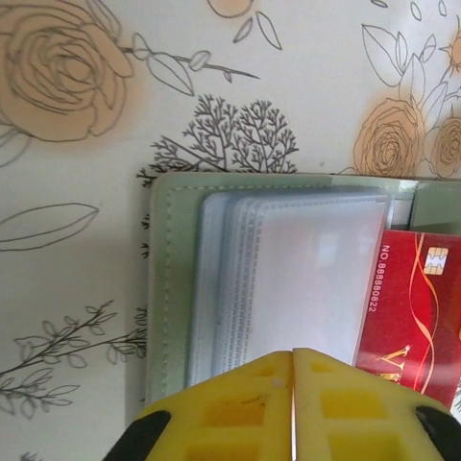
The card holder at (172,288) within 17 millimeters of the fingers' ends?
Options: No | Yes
No
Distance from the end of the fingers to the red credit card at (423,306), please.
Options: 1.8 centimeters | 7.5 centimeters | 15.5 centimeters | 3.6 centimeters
7.5 centimeters
